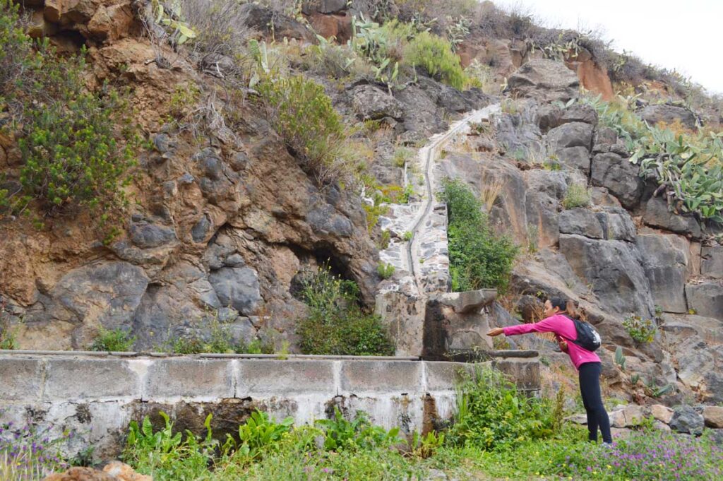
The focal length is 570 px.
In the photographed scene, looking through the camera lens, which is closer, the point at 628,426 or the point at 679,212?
the point at 628,426

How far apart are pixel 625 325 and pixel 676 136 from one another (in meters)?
10.4

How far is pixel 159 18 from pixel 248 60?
1689 mm

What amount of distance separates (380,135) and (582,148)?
682cm

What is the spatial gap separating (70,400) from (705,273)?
16.4 m

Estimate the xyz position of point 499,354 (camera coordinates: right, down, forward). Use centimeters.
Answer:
(163, 134, 677)

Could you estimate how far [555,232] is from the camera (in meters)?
13.9

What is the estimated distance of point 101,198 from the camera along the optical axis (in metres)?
6.93

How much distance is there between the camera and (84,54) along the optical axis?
25.9ft

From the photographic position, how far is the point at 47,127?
670 centimetres

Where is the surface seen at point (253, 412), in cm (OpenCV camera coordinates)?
(-91, 146, 486)

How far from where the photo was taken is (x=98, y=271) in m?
6.99

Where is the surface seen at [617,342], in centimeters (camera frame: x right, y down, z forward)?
(518, 206, 1160)

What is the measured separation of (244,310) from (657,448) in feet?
17.2

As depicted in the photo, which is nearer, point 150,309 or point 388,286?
point 150,309

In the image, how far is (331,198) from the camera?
9.59 m

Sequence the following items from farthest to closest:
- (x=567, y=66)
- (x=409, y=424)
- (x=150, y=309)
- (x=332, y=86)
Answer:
(x=567, y=66) > (x=332, y=86) > (x=150, y=309) > (x=409, y=424)

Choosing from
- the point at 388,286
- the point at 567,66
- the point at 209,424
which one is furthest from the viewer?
the point at 567,66

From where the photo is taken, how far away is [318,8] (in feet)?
70.2

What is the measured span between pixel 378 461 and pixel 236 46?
8.03m

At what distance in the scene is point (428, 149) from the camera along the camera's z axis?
1490 centimetres

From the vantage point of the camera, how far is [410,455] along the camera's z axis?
17.9 ft
